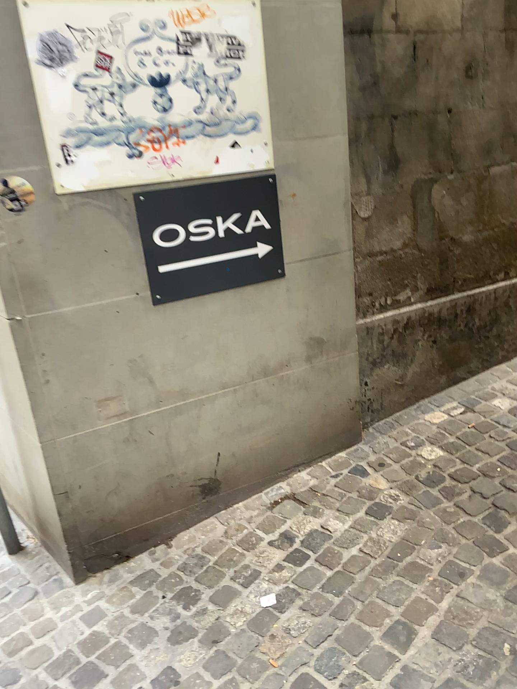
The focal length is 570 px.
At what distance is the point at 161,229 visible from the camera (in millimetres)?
2045

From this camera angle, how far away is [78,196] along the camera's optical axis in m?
1.88

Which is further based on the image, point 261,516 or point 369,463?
point 369,463

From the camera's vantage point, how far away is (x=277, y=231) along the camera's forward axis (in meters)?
2.26

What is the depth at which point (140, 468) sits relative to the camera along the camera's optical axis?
224 cm

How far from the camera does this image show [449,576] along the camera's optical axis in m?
1.89

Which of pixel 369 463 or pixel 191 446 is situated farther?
pixel 369 463

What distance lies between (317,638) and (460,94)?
2.33 meters

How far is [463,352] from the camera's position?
3012mm

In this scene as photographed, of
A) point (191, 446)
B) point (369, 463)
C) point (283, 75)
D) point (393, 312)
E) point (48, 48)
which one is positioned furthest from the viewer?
point (393, 312)

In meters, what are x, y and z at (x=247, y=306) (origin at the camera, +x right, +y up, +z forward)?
(-0.04, 0.12, 2.29)

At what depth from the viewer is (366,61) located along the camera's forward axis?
2367mm

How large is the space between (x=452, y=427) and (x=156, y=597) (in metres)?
1.51

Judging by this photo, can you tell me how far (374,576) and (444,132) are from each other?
1.94m

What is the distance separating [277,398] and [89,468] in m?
0.82

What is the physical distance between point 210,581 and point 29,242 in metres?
1.33

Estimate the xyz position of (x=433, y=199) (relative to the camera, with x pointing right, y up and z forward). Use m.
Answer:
(0.83, 0.65, 2.70)

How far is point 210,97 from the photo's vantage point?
2004 millimetres

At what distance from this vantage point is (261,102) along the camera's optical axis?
2098 millimetres

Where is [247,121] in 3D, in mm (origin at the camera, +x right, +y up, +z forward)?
(-35, 789, 2092)

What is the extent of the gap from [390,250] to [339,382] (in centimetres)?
66

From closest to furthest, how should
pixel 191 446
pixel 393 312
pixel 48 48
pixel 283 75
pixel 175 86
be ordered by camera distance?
1. pixel 48 48
2. pixel 175 86
3. pixel 283 75
4. pixel 191 446
5. pixel 393 312

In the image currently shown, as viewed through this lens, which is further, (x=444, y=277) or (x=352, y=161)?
(x=444, y=277)
